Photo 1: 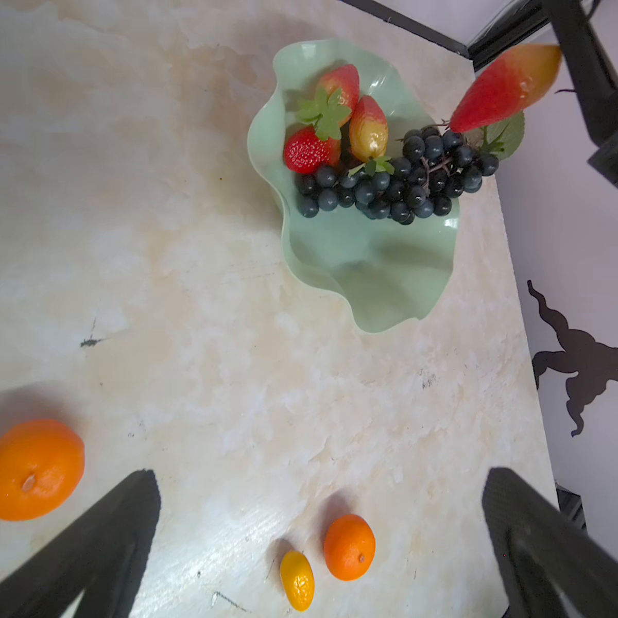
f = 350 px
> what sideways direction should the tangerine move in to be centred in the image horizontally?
Right.
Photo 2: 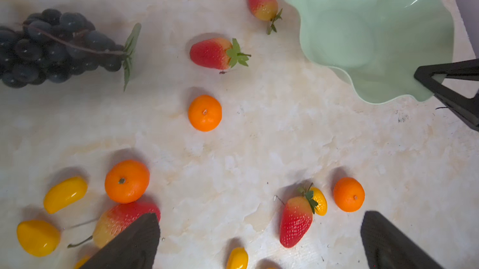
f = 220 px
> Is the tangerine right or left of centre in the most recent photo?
Right.
